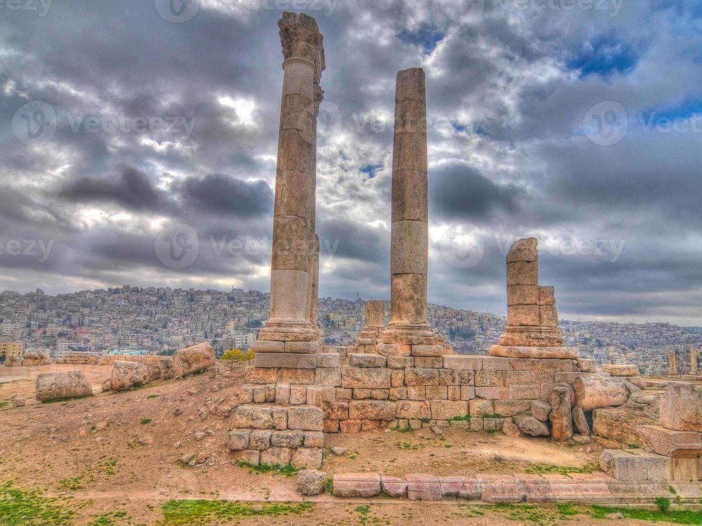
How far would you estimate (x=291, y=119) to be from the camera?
1131cm

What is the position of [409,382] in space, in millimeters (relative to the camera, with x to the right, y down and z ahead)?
(1468, 3005, 10440)

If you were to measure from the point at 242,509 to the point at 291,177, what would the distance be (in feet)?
24.9

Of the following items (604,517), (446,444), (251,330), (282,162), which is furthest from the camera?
(251,330)

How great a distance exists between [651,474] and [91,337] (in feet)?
194

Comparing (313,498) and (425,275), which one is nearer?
(313,498)

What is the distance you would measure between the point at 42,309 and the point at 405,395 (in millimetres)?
75062

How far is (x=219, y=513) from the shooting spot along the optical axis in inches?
247

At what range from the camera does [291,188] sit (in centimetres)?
1100

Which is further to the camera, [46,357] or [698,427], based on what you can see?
[46,357]

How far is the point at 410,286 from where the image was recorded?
38.7ft

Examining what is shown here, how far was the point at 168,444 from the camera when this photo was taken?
29.3ft

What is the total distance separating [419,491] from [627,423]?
17.7 feet

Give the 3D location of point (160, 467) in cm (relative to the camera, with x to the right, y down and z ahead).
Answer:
(-364, 391, 802)

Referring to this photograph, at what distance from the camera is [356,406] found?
394 inches

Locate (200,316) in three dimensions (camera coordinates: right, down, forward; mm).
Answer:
(-23809, 8500, 66254)

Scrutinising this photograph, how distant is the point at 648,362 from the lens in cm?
3867

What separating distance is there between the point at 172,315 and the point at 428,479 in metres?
68.7

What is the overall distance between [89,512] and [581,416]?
32.9 feet

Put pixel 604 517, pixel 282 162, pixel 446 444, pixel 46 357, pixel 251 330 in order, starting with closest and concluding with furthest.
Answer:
1. pixel 604 517
2. pixel 446 444
3. pixel 282 162
4. pixel 46 357
5. pixel 251 330

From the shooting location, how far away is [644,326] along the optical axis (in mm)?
68073

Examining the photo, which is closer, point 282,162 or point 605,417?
point 605,417

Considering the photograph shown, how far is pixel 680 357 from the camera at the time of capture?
95.8 feet
